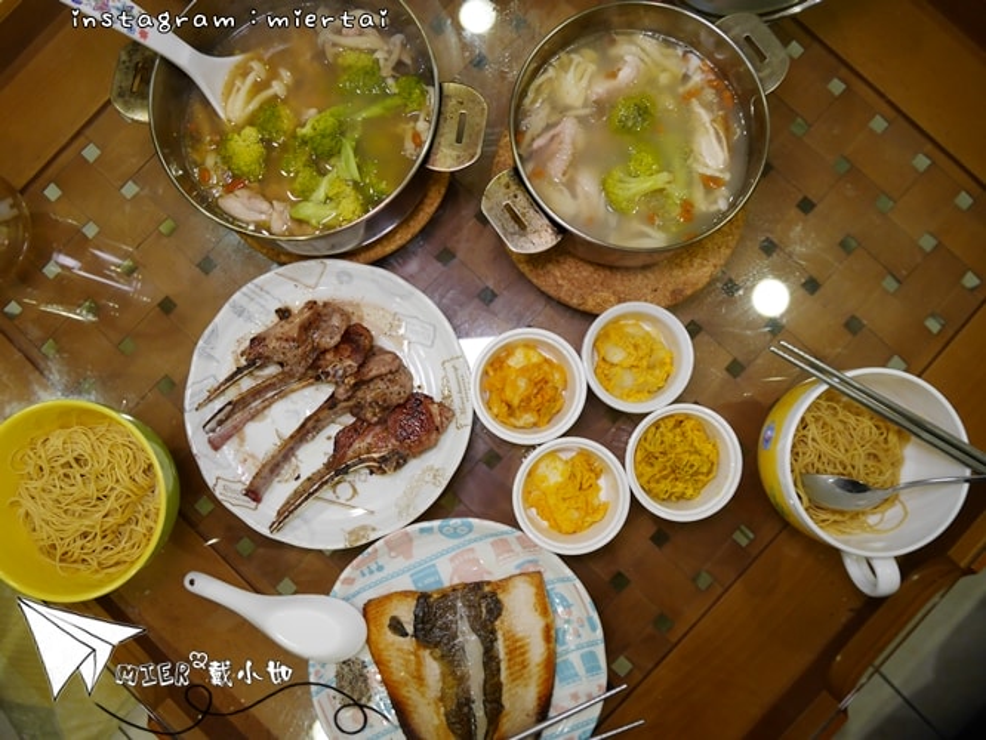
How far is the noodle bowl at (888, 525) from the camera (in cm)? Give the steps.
Edge pixels: (792, 387), (944, 531)
True span across the line of sight ~ 14.9 cm
Span in the image = sqrt((944 - 792)**2 + (531 - 387)**2) = 209 px
Focal length ~ 680 px
Distance = focal length * true span / span in the image = 680 * 14.9 / 209 = 48.5 cm
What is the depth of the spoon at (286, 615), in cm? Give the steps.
Edge pixels: (185, 588), (365, 622)
True span across the line of sight ~ 13.4 cm
Span in the image = sqrt((365 - 185)**2 + (622 - 588)**2) = 183 px
Distance = focal length * true span / span in the image = 680 * 13.4 / 183 = 49.8 cm
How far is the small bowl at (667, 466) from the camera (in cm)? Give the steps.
Edge pixels: (683, 403), (683, 523)
True span across the line of sight ~ 8.9 cm
Span in the image = 523 - 403 = 120 px
Distance = focal length * true span / span in the image = 680 * 8.9 / 120 = 50.4 cm
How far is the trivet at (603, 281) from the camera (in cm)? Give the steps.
Edge pixels: (494, 161), (738, 244)
True span across the line of sight ~ 20.3 cm
Span in the image = sqrt((738 - 494)**2 + (244 - 161)**2) = 258 px
Distance = focal length * true span / span in the image = 680 * 20.3 / 258 = 53.5 cm
